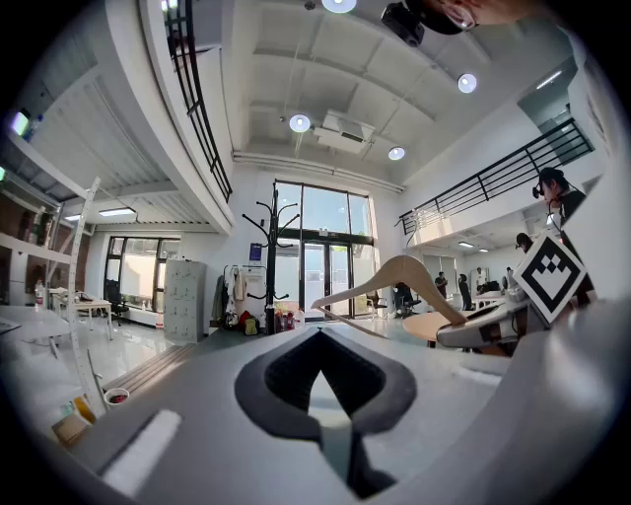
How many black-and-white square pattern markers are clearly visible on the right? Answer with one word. One
camera to the spot at (241, 130) distance pls 3.00m
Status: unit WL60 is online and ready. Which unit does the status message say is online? WL60
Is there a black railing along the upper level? Yes, there is.
The coat rack located at (272, 247): less than 0.4m from camera? no
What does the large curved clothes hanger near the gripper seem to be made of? Light-coloured wood
